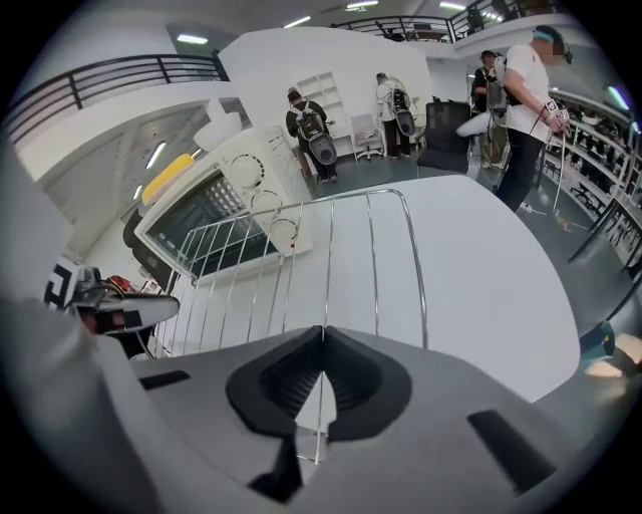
Q1. How far is it from the oven at column 217, row 217 over to the point at column 394, row 176?
[A] 2.332 m [B] 0.632 m [C] 1.214 m
A1. A

Q2. Tell me the distance from the camera to the oven at column 217, row 217.
[A] 0.249 m [B] 0.526 m [C] 0.362 m
A2. B

Q3. Measure how far the point at column 213, row 133 and the point at column 416, row 309 are from each other.
[A] 0.140 m [B] 0.461 m [C] 0.254 m
A3. B

Q4. Is the point at column 213, row 133 more than 0.1 m from where the picture was taken?
[A] No [B] Yes
A4. B

Q5. How far off is the point at column 389, row 121 from whoever took this picture?
[A] 1.021 m [B] 2.030 m
A5. B

Q6. Of the point at column 430, row 158 and the point at column 416, row 309, which has the smaller depth?
[A] the point at column 430, row 158 [B] the point at column 416, row 309
A6. B

Q7. How long would a straight line from the point at column 434, row 300 to the point at column 430, row 158 be?
[A] 6.630 m [B] 13.253 m [C] 1.659 m [D] 3.317 m
A7. C

Q8. From the camera, how far is the point at column 435, row 217?
[A] 0.651 m [B] 0.309 m [C] 1.368 m [D] 0.147 m
A8. B

